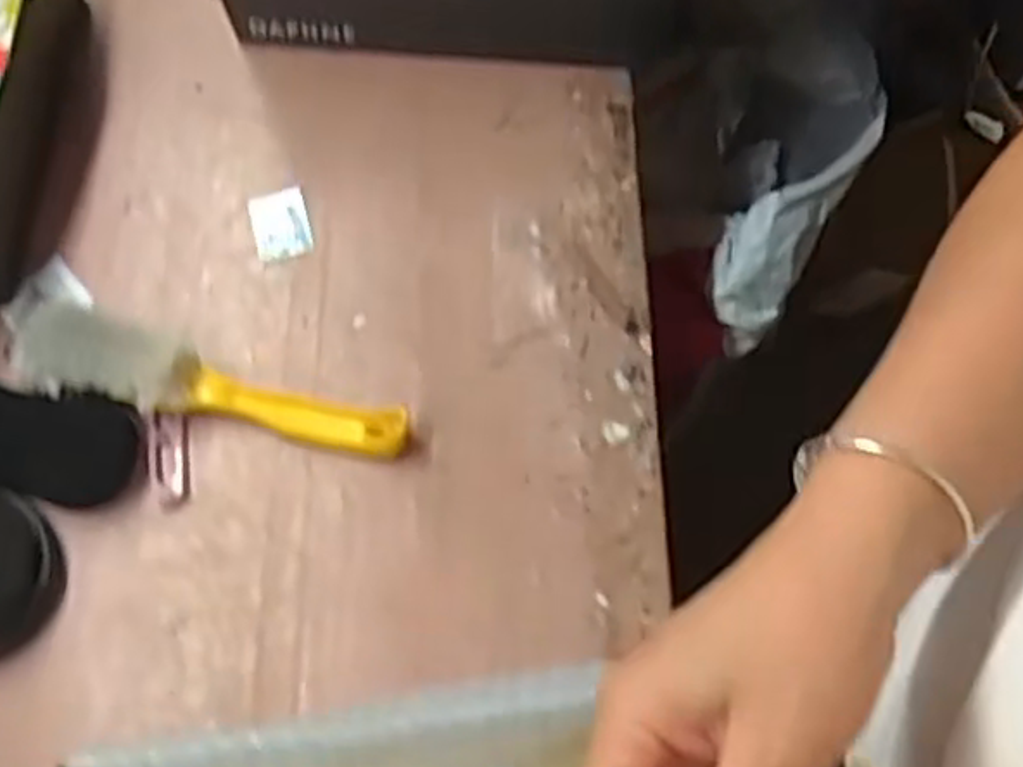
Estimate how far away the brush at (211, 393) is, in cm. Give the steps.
Edges: (6, 332), (416, 428)
Actual span parallel to the image plane ≈ 24.6 cm
Span in the image = √((416 - 6)² + (428 - 332)²) = 421 px
Focal length ≈ 1110 px
Depth = focal length × actual span / span in the image = 1110 × 24.6 / 421 = 64.9 cm
